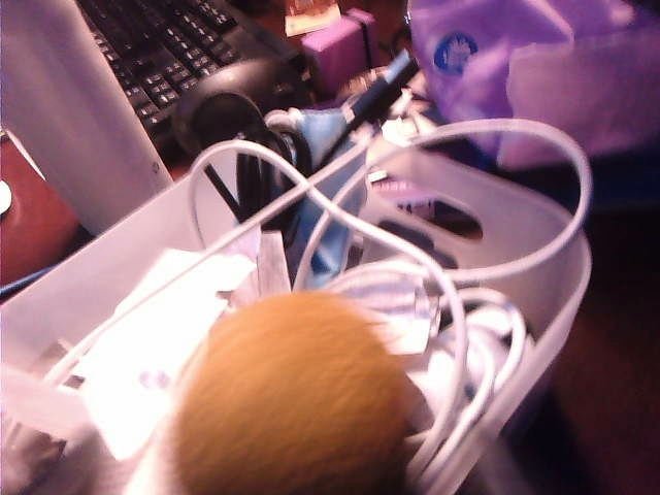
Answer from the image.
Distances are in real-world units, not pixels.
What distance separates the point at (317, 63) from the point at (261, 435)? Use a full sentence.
The real-world distance between the point at (317, 63) and the point at (261, 435) is approximately 12.7 in.
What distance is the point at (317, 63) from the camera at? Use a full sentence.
From the lens, the point at (317, 63) is about 14.1 in away.
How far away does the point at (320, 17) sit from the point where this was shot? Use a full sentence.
The range from the camera to the point at (320, 17) is 17.0 in.
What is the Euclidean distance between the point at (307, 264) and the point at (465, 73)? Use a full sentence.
The direct distance between the point at (307, 264) and the point at (465, 73) works out to 5.6 in.
